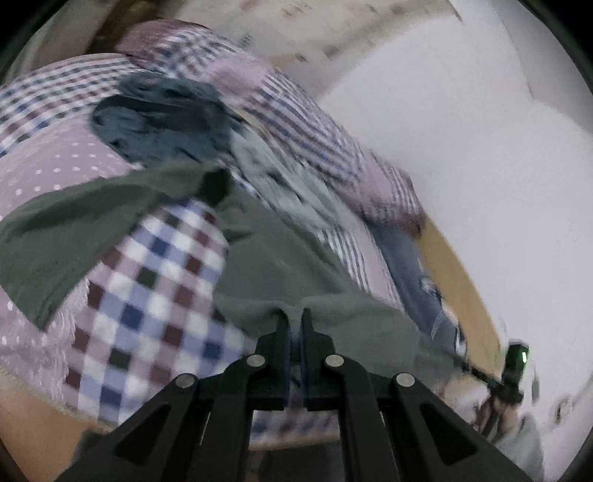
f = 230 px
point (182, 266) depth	25.7 centimetres
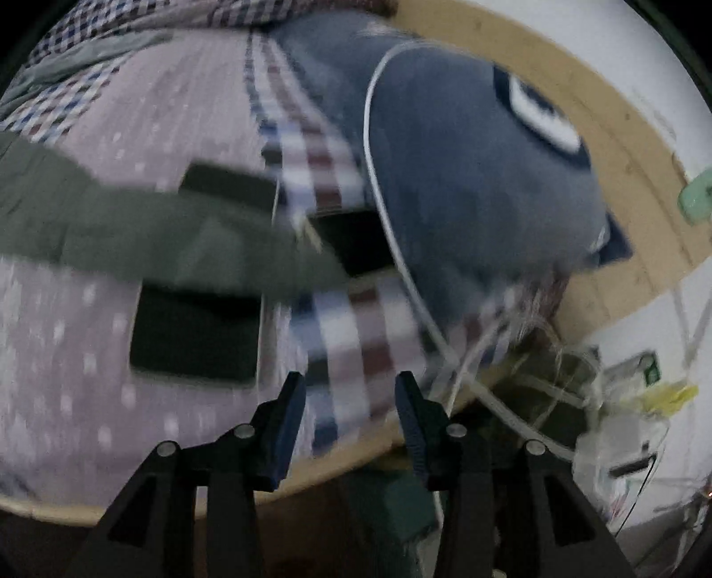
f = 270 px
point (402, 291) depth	22.2 centimetres
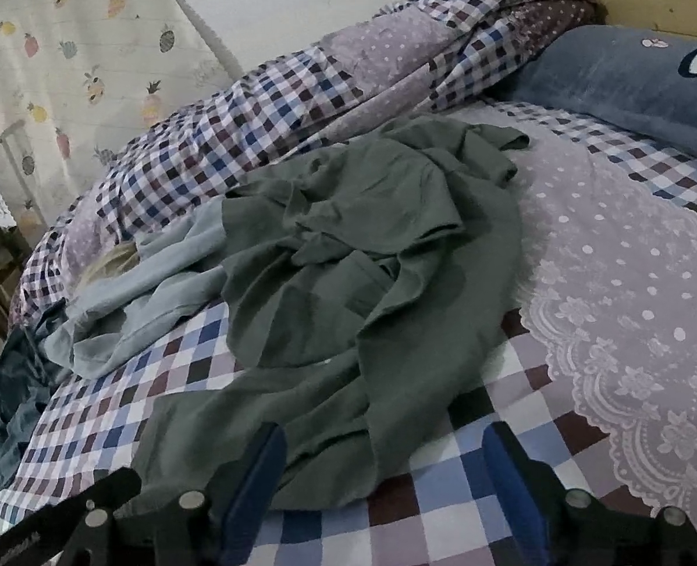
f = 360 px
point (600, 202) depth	28.6 centimetres
